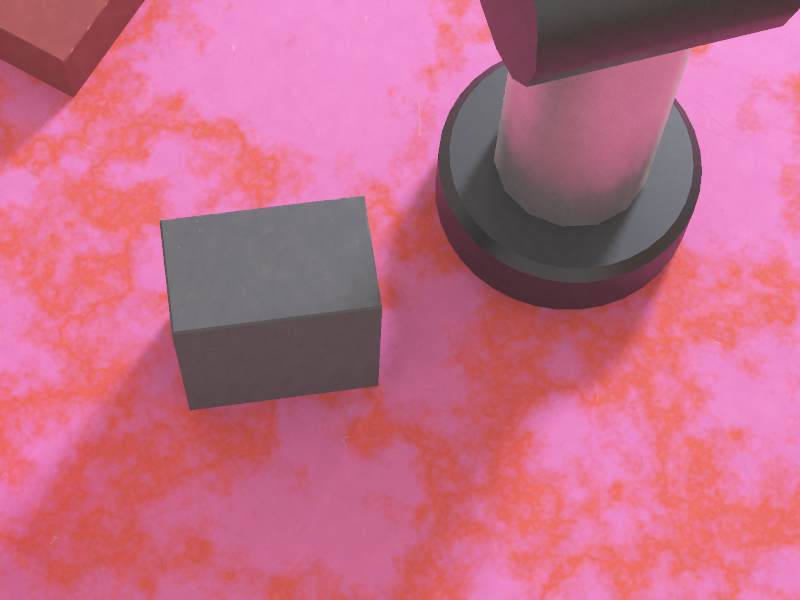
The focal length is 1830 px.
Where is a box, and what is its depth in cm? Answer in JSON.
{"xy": [273, 301], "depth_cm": 62.5}
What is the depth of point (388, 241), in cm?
72.3
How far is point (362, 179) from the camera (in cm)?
73.3
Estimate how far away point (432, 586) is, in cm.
67.1
